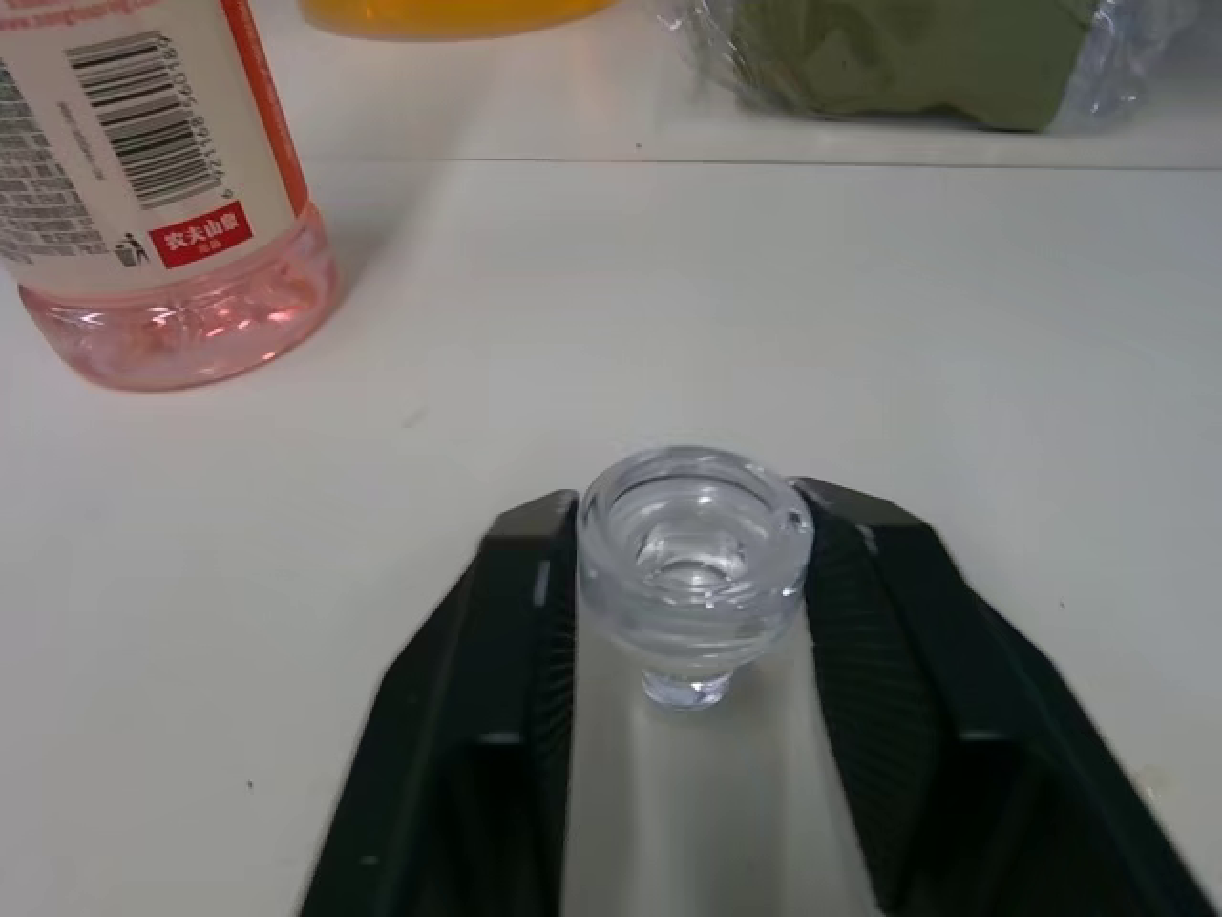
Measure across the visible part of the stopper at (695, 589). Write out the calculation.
True size ≈ 3.5 cm
Edge pixels: (695, 446), (695, 707)
Apparent size = 707 - 446 = 261 px
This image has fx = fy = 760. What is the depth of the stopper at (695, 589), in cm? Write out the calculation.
Distance = focal length · true size / apparent size = 760 · 3.5 / 261 = 10.2 cm
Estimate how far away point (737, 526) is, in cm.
9.8
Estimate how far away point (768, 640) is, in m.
0.09
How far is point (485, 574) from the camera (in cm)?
7.4
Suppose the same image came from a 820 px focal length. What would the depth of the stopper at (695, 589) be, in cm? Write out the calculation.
Distance = focal length · true size / apparent size = 820 · 3.5 / 261 = 11.0 cm
